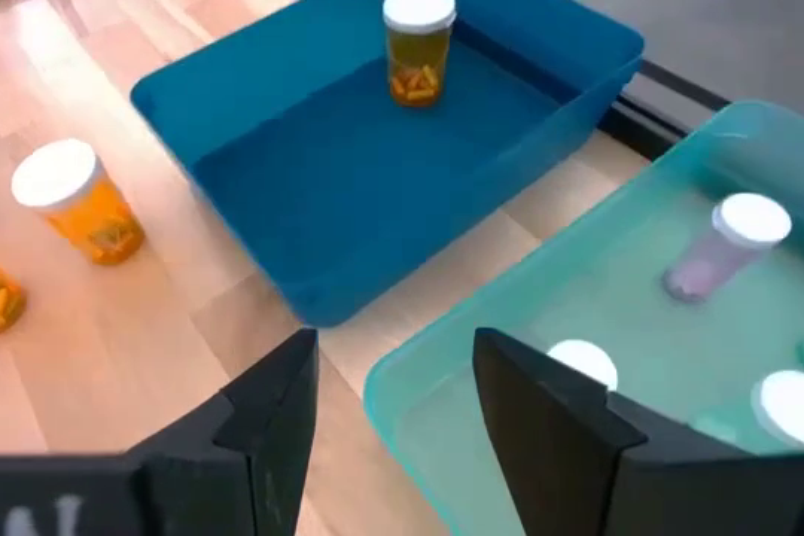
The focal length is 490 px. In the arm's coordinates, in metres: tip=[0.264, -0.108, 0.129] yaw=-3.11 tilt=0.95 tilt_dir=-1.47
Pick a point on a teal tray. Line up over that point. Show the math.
Teal tray: at (693, 352)
Where the gripper would land: (406, 475)
Error right in the picture ≈ 0.149 m
Error up in the picture ≈ 0.055 m
Picture right, in the arm's axes = (cos(yaw), sin(yaw)) = (cos(-3.11), sin(-3.11)) = (-1.000, -0.032)
Picture up, in the arm's axes = (-sin(yaw), cos(yaw)) = (0.032, -1.000)
Move = error right × picture right + error up × picture up = 0.149 × (-1.000, -0.032) + 0.055 × (0.032, -1.000) = (-0.147, -0.060) m
Goal = tip + move = (0.264, -0.108) + (-0.147, -0.060) = (0.117, -0.168) m
Length of the move = √((-0.147)² + (-0.060)²) = 0.159 m
Lined up to begin with (within 0.02 m)? 0.159 ≥ 0.02, so no
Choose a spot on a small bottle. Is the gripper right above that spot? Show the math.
Small bottle: at (749, 230)
Where the gripper would land: (406, 475)
Error right in the picture ≈ 0.156 m
Error up in the picture ≈ 0.086 m
Picture right, in the arm's axes = (cos(yaw), sin(yaw)) = (cos(-3.11), sin(-3.11)) = (-1.000, -0.032)
Picture up, in the arm's axes = (-sin(yaw), cos(yaw)) = (0.032, -1.000)
Move = error right × picture right + error up × picture up = 0.156 × (-1.000, -0.032) + 0.086 × (0.032, -1.000) = (-0.153, -0.091) m
Goal = tip + move = (0.264, -0.108) + (-0.153, -0.091) = (0.111, -0.199) m
Length of the move = √((-0.153)² + (-0.091)²) = 0.178 m
Lined up (within 0.02 m)? 0.178 ≥ 0.02, so no
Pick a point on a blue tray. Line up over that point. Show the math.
Blue tray: at (349, 179)
Where the gripper would land: (406, 475)
Error right in the picture ≈ -0.027 m
Error up in the picture ≈ 0.183 m
Picture right, in the arm's axes = (cos(yaw), sin(yaw)) = (cos(-3.11), sin(-3.11)) = (-1.000, -0.032)
Picture up, in the arm's axes = (-sin(yaw), cos(yaw)) = (0.032, -1.000)
Move = error right × picture right + error up × picture up = -0.027 × (-1.000, -0.032) + 0.183 × (0.032, -1.000) = (0.033, -0.182) m
Goal = tip + move = (0.264, -0.108) + (0.033, -0.182) = (0.297, -0.290) m
Length of the move = √(0.033² + (-0.182)²) = 0.185 m
Lined up to begin with (within 0.02 m)? 0.185 ≥ 0.02, so no
